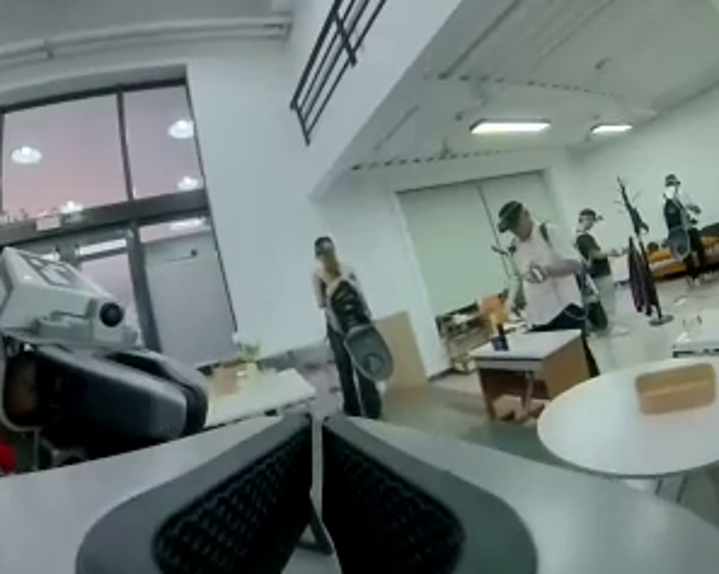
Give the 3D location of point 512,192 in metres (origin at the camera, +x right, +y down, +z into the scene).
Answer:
(2.535, -1.499, 5.710)

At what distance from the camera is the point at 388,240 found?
460.0 cm

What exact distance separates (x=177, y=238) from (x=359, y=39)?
2805mm

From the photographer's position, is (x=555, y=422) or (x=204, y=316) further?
(x=204, y=316)

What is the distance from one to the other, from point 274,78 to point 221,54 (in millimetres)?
780

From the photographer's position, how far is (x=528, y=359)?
197.4 centimetres

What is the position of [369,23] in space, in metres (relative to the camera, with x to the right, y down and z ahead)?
(0.119, -2.054, 2.423)

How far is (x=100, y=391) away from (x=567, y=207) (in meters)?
7.027

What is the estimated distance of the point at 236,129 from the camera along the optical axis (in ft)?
12.814

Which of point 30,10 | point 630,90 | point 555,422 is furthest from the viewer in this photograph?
point 630,90

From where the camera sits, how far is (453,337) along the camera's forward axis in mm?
4629

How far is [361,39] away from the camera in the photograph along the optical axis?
259.7 centimetres

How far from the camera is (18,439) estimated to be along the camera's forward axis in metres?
0.175

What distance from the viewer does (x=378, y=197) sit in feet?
15.148

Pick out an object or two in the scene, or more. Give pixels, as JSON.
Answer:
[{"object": "container", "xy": [674, 391]}]

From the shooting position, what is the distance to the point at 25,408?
0.566 feet

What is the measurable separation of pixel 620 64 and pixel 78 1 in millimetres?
6385

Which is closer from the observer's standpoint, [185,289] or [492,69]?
[492,69]
